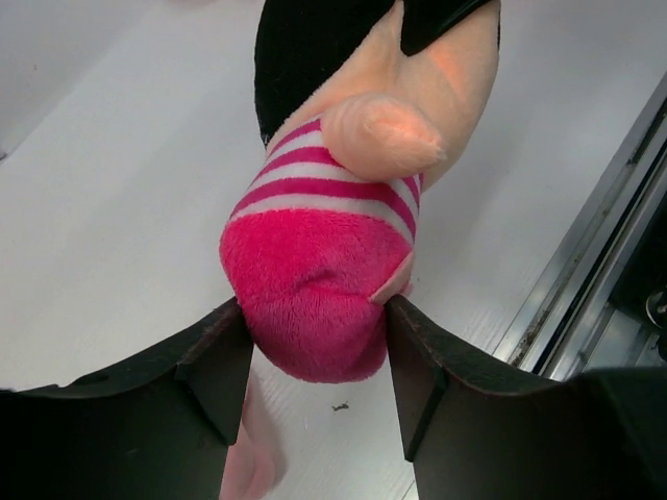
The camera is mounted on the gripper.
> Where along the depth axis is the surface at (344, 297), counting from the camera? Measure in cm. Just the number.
11.9
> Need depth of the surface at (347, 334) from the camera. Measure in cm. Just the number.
12.1
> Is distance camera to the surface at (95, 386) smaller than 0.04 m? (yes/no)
no
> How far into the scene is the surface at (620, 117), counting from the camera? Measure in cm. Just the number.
36.3
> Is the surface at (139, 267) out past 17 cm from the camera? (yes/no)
yes
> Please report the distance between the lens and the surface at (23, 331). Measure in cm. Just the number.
32.4
